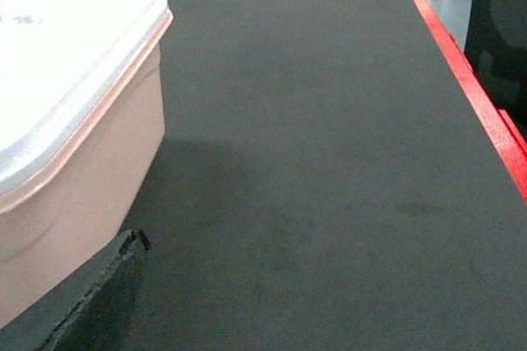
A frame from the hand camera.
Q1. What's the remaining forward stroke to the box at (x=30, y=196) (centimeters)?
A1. 11.0 cm along the approach axis.

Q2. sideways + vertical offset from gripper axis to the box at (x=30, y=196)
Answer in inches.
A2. It's 5.4 in to the left and 2.9 in down in the gripper's frame.

